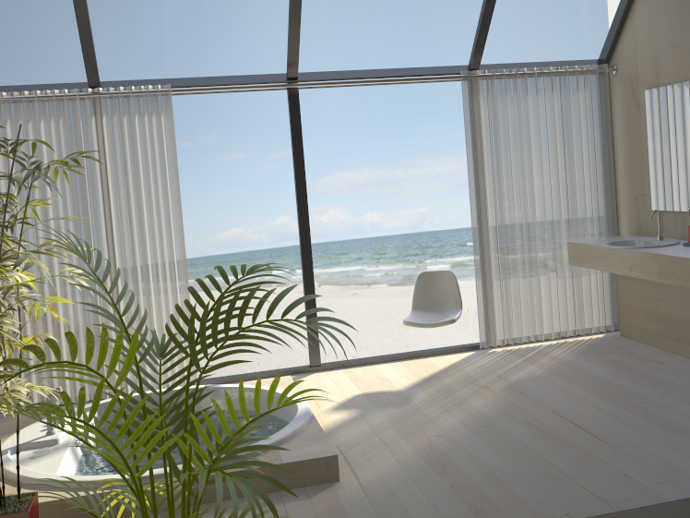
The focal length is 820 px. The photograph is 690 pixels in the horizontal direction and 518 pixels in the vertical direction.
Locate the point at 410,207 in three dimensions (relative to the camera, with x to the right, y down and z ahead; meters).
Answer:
(1.33, -1.04, 16.30)

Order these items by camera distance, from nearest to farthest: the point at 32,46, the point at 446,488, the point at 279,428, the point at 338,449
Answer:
the point at 446,488 → the point at 338,449 → the point at 279,428 → the point at 32,46

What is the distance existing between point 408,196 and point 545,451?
1252 centimetres

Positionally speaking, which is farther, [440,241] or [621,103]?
[440,241]

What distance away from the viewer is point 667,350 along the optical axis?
18.5 feet

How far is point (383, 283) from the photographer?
16.5 meters

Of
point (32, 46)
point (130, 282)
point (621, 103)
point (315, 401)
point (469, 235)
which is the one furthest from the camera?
point (469, 235)

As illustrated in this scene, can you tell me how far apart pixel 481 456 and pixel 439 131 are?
41.7 ft

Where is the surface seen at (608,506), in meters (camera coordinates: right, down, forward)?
(1.05, 0.99, 3.27)

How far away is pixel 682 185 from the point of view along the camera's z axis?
5436 millimetres

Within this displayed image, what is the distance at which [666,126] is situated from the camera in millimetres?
5534

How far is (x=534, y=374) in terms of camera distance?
5.37 meters

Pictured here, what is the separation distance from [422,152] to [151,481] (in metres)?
14.4

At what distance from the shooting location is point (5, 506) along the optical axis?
3155 mm

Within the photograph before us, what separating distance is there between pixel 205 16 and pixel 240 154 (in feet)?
8.90

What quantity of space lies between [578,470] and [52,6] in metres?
13.7

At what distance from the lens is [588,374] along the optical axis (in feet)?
17.2

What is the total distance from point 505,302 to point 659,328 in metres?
1.11

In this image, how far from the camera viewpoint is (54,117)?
5.42 meters

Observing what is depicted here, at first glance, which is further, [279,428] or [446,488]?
[279,428]

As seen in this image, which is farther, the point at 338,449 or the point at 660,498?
the point at 338,449

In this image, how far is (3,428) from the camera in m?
4.77

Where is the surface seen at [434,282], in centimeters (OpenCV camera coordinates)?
(64, 16, 583)
